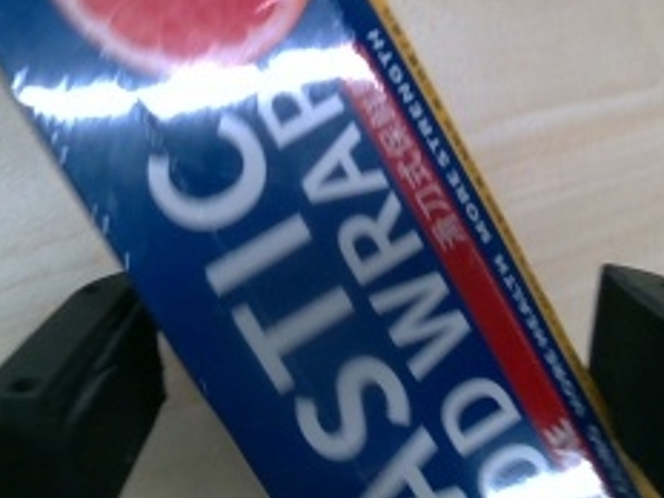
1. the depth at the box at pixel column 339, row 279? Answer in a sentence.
I'd estimate 84 millimetres.
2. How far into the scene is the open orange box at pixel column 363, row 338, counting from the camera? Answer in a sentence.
There isn't an open orange box in this view.
